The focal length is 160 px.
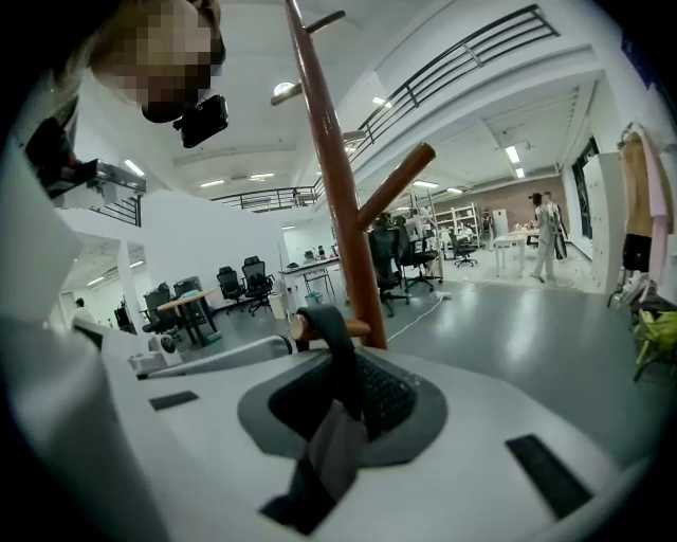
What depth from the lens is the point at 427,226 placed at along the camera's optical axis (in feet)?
9.323

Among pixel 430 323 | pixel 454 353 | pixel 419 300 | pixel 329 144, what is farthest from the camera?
pixel 419 300

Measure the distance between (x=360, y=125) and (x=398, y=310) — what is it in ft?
14.008

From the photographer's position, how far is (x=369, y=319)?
0.524ft

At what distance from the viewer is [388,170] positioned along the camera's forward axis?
3.251 m

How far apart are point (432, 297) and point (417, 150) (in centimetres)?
231.2

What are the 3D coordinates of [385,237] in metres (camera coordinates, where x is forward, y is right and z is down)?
(1.768, 0.491, -0.360)

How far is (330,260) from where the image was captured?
2168 mm

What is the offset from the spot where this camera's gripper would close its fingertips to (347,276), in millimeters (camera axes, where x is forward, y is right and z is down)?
(54, 12, -45)

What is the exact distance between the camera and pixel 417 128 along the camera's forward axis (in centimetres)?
195.1

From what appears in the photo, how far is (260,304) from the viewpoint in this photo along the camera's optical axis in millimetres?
3280

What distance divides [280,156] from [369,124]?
12.010 feet

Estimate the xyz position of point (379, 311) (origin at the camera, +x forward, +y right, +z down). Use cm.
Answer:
(16.4, 3.9, 4.5)

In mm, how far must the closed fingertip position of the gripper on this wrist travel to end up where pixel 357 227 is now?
104

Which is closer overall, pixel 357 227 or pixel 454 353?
pixel 357 227

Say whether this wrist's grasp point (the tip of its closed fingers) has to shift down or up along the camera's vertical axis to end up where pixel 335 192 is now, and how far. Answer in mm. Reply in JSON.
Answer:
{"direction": "up", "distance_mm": 128}

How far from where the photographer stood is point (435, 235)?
112.63 inches

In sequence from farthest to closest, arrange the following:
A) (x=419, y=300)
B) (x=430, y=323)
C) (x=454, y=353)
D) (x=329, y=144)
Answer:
(x=419, y=300)
(x=430, y=323)
(x=454, y=353)
(x=329, y=144)

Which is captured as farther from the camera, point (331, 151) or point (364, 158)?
point (364, 158)

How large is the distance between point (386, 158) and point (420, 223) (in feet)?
4.806

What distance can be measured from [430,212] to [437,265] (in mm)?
1064

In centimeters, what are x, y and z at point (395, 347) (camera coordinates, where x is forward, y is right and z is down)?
(127.7, 45.9, 68.7)

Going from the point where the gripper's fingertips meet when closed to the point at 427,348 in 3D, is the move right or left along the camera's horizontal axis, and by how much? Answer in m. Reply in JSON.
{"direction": "right", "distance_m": 0.712}

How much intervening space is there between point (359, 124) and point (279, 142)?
9.401 ft

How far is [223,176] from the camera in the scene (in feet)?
14.342

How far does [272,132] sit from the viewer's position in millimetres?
3812

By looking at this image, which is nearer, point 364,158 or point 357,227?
point 357,227
